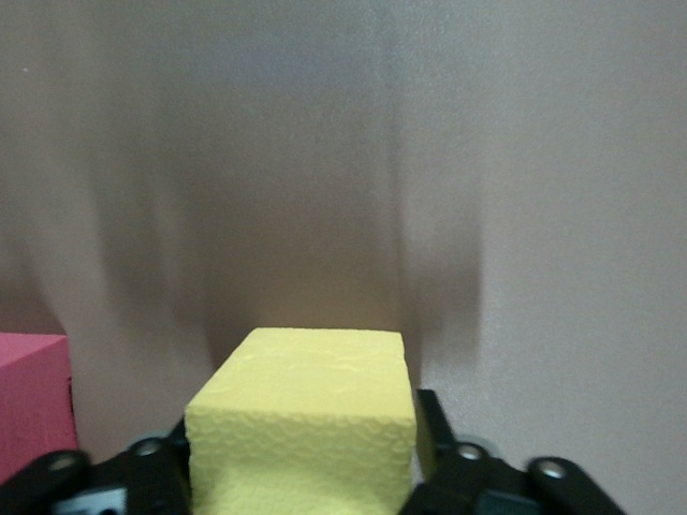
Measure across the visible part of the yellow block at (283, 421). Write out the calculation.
Actual size ~ 5.8 cm
Endpoints: (186, 421), (414, 421)
Size in the image = 414 - 186 = 228 px
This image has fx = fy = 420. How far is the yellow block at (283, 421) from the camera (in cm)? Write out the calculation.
Distance = focal length * actual size / size in the image = 420 * 5.8 / 228 = 10.7 cm
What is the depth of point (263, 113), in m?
0.153
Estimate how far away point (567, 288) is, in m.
0.156
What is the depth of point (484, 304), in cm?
15.9
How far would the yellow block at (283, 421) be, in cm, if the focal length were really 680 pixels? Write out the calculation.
Distance = focal length * actual size / size in the image = 680 * 5.8 / 228 = 17.3 cm
